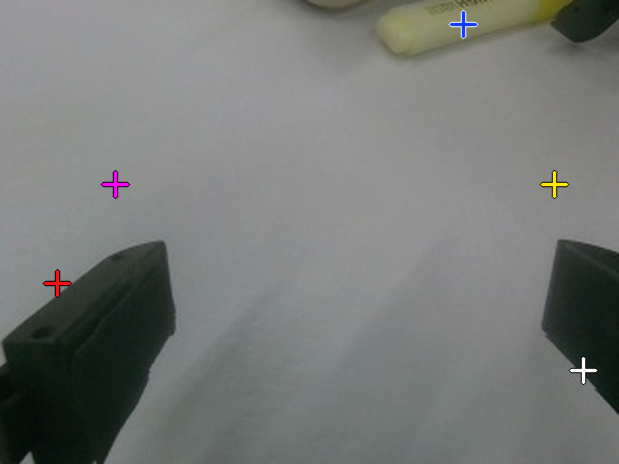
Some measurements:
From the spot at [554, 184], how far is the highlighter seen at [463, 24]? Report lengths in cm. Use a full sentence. The Euclidean distance from the spot at [554, 184] to the highlighter seen at [463, 24] measures 9.6cm.
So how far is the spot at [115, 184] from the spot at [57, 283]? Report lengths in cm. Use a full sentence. The 3D distance between the spot at [115, 184] and the spot at [57, 283] comes to 4.2cm.
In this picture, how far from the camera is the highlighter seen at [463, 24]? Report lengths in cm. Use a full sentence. From the lens, the highlighter seen at [463, 24] is about 20.2cm away.
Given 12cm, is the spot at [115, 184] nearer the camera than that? no
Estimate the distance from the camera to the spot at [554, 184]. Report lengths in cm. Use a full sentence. The z-distance from the camera to the spot at [554, 184] is 15.8cm.
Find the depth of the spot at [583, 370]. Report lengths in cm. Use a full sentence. The distance between the lens and the spot at [583, 370] is 8.2cm.
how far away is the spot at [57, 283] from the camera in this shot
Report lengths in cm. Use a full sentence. The spot at [57, 283] sits 13.8cm from the camera.
